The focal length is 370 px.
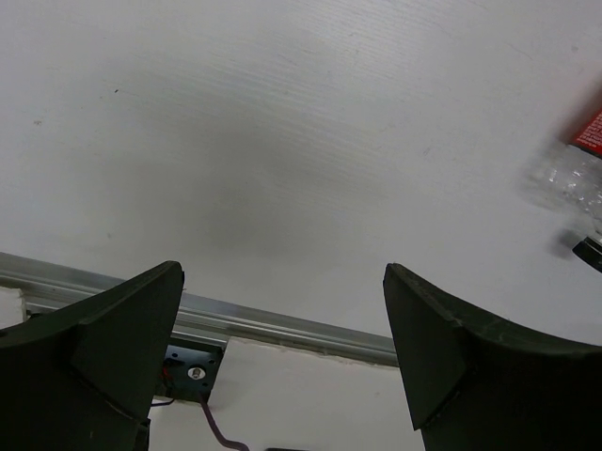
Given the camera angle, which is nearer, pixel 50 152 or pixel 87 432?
pixel 87 432

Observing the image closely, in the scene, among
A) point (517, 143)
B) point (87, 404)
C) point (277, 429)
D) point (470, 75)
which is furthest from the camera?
point (277, 429)

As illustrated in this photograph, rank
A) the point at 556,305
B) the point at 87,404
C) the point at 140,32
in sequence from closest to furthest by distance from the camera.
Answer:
the point at 87,404
the point at 140,32
the point at 556,305

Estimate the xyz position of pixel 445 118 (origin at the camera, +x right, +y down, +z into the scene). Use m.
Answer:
(0.118, -0.086, 0.285)

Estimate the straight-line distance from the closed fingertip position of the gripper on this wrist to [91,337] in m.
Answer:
0.077

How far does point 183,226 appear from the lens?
1.068ft

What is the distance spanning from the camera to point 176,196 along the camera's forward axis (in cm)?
31.0

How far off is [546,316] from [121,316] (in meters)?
0.444

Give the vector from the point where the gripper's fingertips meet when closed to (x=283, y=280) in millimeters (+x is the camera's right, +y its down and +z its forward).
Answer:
(-5, 33, 210)

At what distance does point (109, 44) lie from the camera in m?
0.251

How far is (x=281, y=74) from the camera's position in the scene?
0.265 m

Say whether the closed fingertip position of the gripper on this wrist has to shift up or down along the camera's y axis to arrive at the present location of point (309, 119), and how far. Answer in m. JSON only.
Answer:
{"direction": "up", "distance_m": 0.100}

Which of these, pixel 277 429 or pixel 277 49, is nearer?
pixel 277 49

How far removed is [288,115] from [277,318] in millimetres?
210

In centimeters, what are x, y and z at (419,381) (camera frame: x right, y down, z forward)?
(3.6, 4.4, 10.5)

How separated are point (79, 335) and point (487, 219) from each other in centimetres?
33.8

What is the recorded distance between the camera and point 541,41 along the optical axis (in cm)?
26.0

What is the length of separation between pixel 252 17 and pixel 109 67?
0.350ft

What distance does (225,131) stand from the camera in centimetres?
28.4

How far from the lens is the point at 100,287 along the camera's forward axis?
1.176 ft

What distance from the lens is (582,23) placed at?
0.838 ft

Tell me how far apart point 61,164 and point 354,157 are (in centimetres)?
23.5

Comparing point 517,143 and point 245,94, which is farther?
point 517,143

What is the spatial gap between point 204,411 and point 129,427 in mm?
379

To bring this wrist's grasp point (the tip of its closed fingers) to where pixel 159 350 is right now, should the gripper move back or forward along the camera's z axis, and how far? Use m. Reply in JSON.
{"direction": "back", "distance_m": 0.023}

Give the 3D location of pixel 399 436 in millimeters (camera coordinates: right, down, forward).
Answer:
(143, 282, 497)

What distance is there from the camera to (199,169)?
0.981 ft
